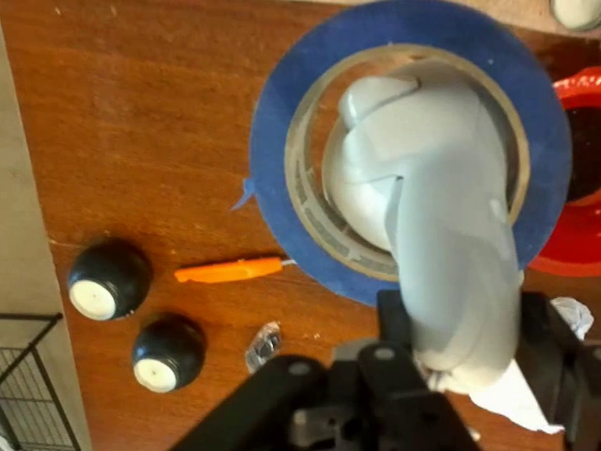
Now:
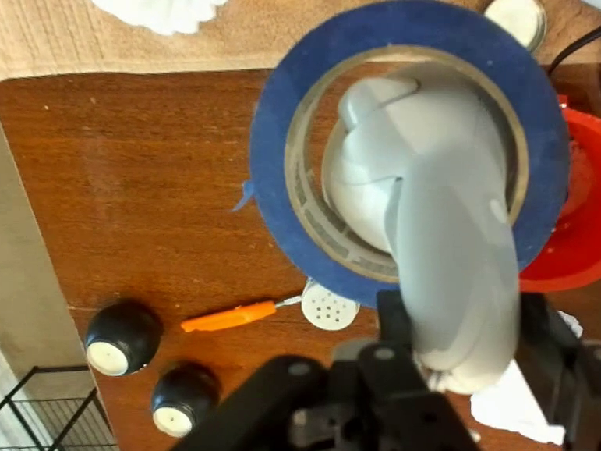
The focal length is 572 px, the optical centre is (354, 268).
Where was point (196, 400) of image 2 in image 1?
[181, 355]
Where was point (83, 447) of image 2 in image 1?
[15, 401]
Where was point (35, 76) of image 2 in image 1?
out of view
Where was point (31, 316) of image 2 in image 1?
out of view
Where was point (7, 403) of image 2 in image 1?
out of view
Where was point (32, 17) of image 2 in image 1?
out of view
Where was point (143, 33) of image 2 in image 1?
out of view
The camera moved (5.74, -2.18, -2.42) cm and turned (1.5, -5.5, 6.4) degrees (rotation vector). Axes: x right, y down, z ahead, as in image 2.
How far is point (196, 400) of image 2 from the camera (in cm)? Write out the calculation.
In image 1: (181, 355)
Lens distortion: small
With the camera's turn undone = (181, 355) rotated by (-1.5, 5.5, -6.4) degrees = (250, 384)
Parallax in x = 250 − 196 = 54 px
Pixels from centre = 250 − 354 = -104 px
Depth = (focal length × move right − pixels from centre × move ahead) ÷ parallax = (572 × 5.74 − (-104) × (-2.42)) ÷ 54 = (3283.28 − 251.68) ÷ 54 = 3031.6 ÷ 54 = 56.1 cm
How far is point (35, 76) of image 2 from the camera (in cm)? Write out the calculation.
In image 1: out of view, so can't triangulate
Estimated depth ≈ 45.5 cm
